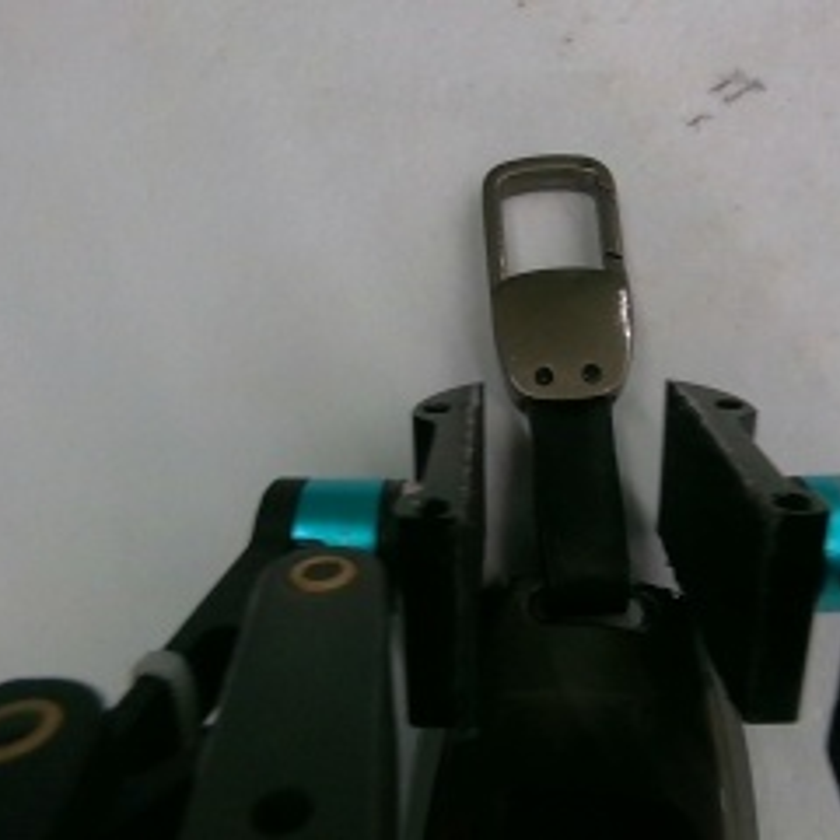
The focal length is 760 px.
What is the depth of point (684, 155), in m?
0.126
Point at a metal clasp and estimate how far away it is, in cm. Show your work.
Position in the image: (561, 306)
Edges: (490, 286), (625, 272)
Size in pixels = √((625 - 490)² + (286 - 272)²) = 136 px
True size ≈ 2.0 cm
Depth = focal length × true size / size in pixels = 760 × 2.0 / 136 = 11.2 cm
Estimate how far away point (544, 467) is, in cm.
9.7
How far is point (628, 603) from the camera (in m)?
0.083
